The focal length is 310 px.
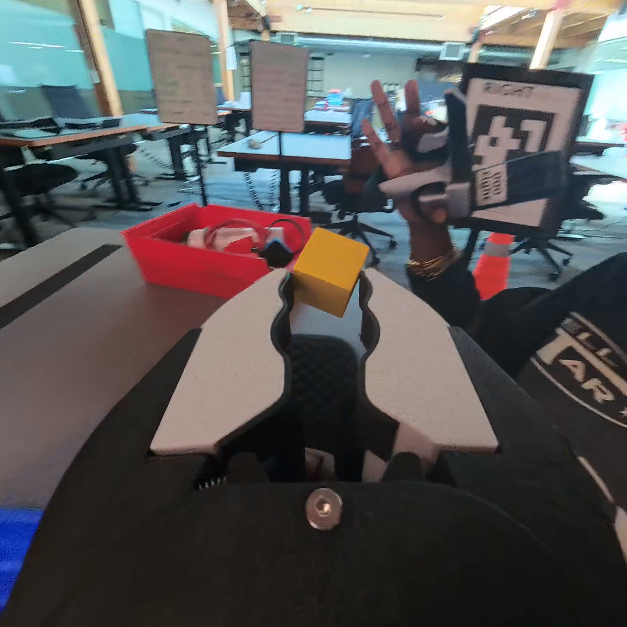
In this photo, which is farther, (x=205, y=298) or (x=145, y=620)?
(x=205, y=298)

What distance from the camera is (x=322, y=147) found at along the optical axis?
6.506 feet

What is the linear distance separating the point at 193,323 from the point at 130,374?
0.12 meters

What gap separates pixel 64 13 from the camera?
13.756 feet

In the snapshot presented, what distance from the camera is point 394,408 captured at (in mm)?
70

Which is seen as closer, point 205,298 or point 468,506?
point 468,506

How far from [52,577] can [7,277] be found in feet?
2.58

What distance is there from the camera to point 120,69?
468.4 centimetres

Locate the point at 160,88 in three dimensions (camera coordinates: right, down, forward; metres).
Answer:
(-0.639, -0.953, 1.283)

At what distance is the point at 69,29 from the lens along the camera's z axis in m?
4.26

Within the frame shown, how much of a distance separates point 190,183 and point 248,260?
408.6 cm

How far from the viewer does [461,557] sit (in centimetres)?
4.5

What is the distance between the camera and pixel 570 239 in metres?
2.77

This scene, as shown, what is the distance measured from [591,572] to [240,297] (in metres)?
0.10

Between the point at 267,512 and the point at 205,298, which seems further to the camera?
the point at 205,298

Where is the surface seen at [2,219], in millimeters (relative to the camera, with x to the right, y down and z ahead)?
(-2660, -820, 2750)

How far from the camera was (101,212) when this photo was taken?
117.89 inches

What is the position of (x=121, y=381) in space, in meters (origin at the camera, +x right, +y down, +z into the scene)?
(-0.243, 0.084, 0.414)

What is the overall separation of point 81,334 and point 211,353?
511mm

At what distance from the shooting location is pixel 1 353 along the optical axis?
1.479 ft

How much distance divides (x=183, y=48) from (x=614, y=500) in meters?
1.75
